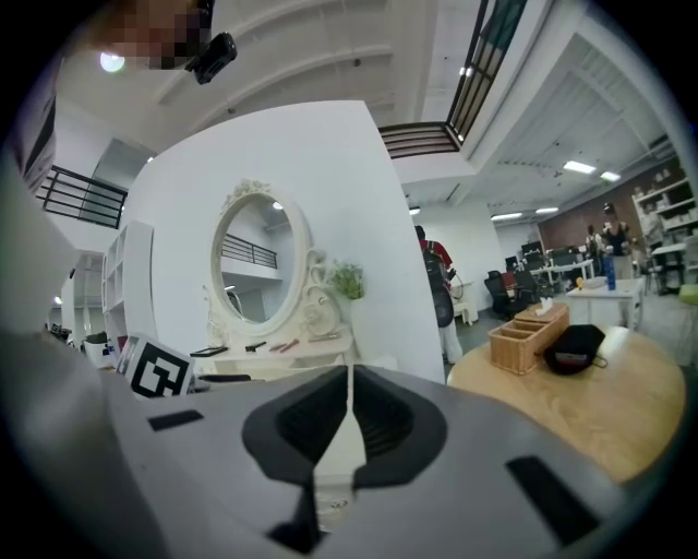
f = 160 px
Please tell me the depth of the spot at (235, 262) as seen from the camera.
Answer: 68.2 cm.
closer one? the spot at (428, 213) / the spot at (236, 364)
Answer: The spot at (236, 364).
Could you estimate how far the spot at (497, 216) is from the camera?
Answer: 302.3 cm.
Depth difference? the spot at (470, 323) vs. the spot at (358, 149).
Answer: 195.9 cm.
